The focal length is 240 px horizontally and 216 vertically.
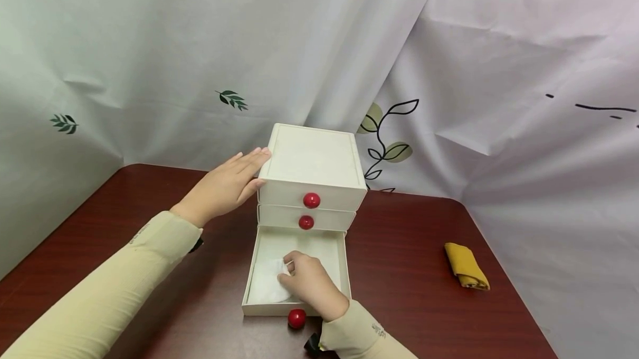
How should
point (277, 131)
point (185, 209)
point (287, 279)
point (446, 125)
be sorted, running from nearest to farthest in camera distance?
point (185, 209)
point (287, 279)
point (277, 131)
point (446, 125)

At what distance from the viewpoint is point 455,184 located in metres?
0.71

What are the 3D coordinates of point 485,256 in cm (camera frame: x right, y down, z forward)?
(42.4, 21.6, 60.7)

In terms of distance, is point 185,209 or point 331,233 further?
point 331,233

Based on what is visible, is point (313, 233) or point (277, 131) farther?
point (313, 233)

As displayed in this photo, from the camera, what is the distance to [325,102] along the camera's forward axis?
527mm

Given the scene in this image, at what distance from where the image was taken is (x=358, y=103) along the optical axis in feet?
1.75

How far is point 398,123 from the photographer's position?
1.976 feet

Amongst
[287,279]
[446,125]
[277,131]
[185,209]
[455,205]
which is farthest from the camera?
[455,205]

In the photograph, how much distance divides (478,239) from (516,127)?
34.0cm

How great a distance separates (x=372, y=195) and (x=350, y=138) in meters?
0.27

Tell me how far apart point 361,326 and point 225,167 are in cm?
34.3

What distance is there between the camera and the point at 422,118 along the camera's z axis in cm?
57.9

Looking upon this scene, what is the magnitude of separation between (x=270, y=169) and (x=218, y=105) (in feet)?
0.73

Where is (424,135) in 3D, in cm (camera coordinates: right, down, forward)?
(27.0, -12.7, 61.3)

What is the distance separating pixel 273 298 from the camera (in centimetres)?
42.4

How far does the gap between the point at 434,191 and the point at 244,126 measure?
591 millimetres

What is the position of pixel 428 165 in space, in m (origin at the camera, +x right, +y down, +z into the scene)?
(0.310, -0.044, 0.681)

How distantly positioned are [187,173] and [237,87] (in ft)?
1.01

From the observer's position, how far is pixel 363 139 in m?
0.62

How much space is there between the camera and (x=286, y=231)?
1.915 ft

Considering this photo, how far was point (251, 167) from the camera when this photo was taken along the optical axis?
412 millimetres

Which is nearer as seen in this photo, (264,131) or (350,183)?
(350,183)
